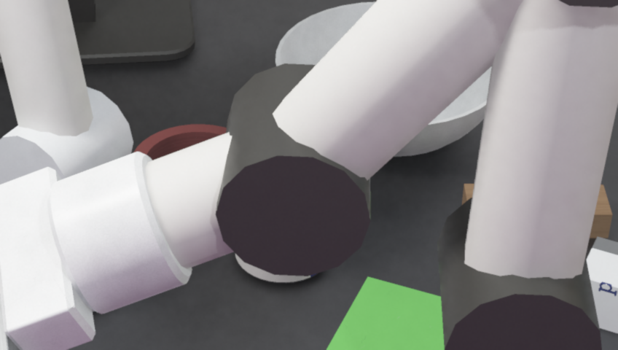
Determine whether pixel (509, 54) is located at a distance greater than 30 centimeters from the camera. Write 1 for yes and 0 for no. Answer: 1
need distance pixel (266, 294) to pixel (509, 54)
I need it in centimeters. Tell me briefly. Answer: Just about 40 centimeters.
From where the camera stands, is pixel (442, 97) or pixel (266, 294) closer? Answer in a sentence. Answer: Pixel (442, 97) is closest.
